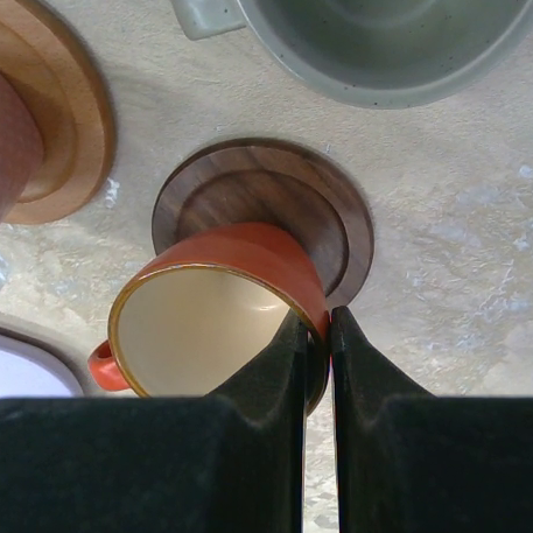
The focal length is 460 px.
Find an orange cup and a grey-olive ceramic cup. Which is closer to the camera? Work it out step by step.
Orange cup: pixel (205, 306), depth ≈ 16.5 cm
Grey-olive ceramic cup: pixel (345, 20), depth ≈ 13.7 cm
Comparison: 13.7 < 16.5
Closer to the camera: grey-olive ceramic cup
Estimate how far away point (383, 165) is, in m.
0.172
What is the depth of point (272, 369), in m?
0.092
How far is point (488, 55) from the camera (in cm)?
9.6
